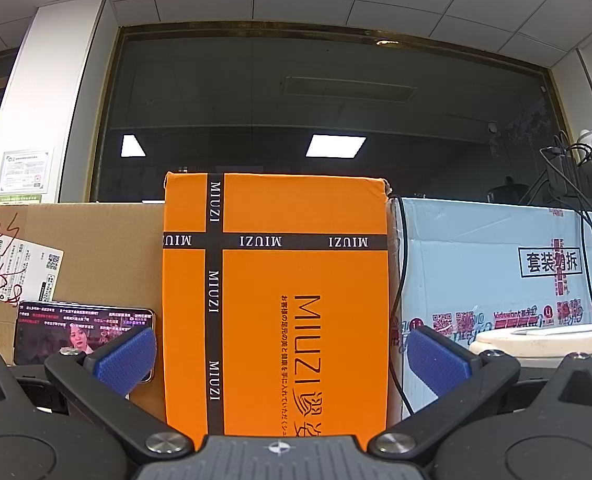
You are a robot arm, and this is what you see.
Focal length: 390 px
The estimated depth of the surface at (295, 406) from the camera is 0.32 meters.
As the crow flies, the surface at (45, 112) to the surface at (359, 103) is 2.23 meters.
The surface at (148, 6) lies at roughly 1.98 meters from the camera.
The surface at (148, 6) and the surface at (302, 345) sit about 2.43 meters from each other.
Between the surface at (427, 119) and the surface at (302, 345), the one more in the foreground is the surface at (302, 345).
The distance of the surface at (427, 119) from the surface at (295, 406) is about 3.26 meters.
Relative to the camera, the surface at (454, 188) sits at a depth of 3.42 meters.
